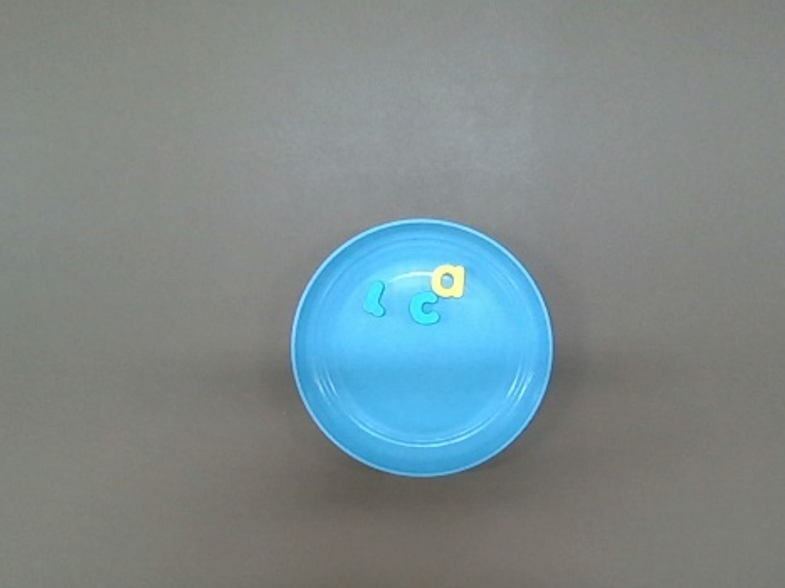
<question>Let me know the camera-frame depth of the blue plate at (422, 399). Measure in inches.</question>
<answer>20.5 in from the camera.</answer>
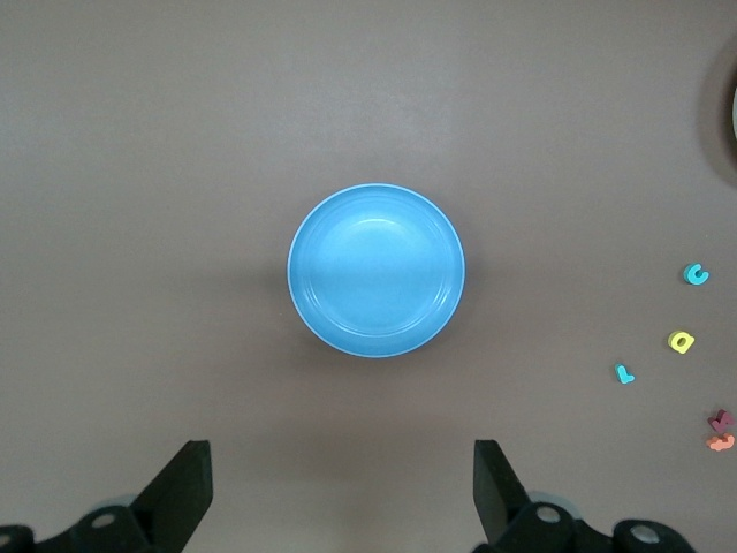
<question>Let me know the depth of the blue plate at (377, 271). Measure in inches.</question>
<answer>20.4 in from the camera.</answer>
